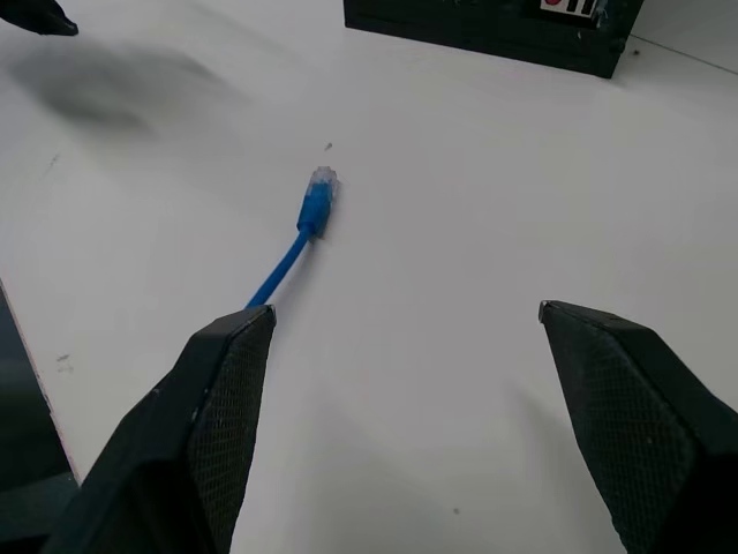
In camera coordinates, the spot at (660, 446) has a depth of 6.2 centimeters.
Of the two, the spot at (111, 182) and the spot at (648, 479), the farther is the spot at (111, 182).
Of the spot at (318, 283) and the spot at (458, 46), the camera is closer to the spot at (318, 283).
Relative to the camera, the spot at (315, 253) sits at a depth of 19.9 centimeters.
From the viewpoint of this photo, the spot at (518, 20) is 28.5 centimeters away.
